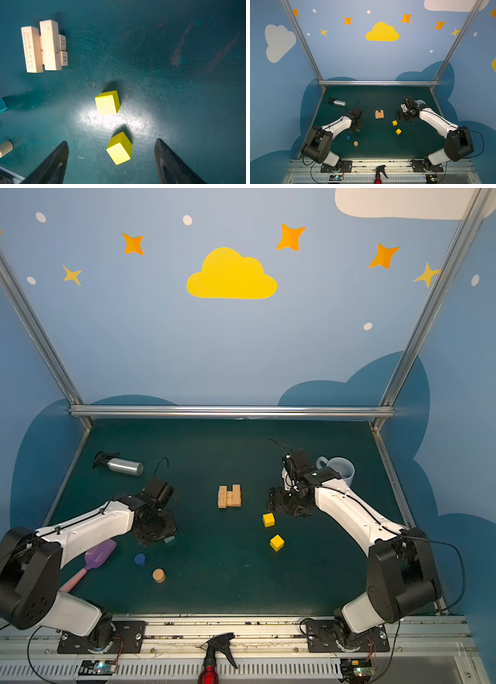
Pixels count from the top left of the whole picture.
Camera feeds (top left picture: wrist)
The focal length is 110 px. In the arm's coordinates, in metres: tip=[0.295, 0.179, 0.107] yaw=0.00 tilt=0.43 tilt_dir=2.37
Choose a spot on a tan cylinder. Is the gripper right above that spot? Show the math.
Tan cylinder: pixel (3, 149)
Going straight down, the gripper lands at: (124, 106)
Error right in the picture ≈ -0.327 m
Error up in the picture ≈ -0.144 m
Picture right, in the arm's axes = (cos(yaw), sin(yaw)) = (cos(0.00), sin(0.00)) = (1.000, 0.000)
Picture up, in the arm's axes = (-sin(yaw), cos(yaw)) = (0.000, 1.000)
Move = error right * picture right + error up * picture up = -0.327 * (1.000, 0.000) + (-0.144) * (0.000, 1.000) = (-0.327, -0.144) m
Goal = tip + move = (0.295, 0.179) + (-0.327, -0.144) = (-0.032, 0.035) m
Length of the move = sqrt((-0.327)^2 + (-0.144)^2) = 0.357 m
Lined up (within 0.02 m)? 0.357 >= 0.02, so no
